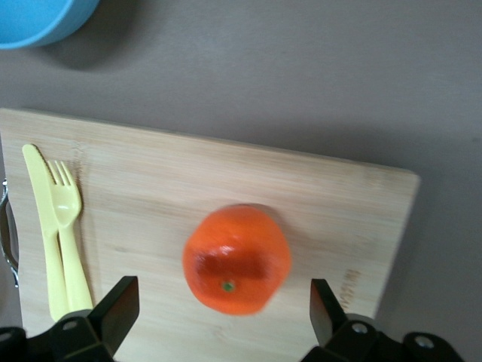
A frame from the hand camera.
1. To tow the wooden cutting board seen at [149, 184] toward the nearer side edge of the picture, do you pull it left? Format: JSON
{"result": "yes"}
2. Suppose the wooden cutting board seen at [149, 184] and a cup placed at the exact middle of the image trade positions. Which way does the wooden cutting board seen at [149, 184] travel, left or right? Format: JSON
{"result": "right"}
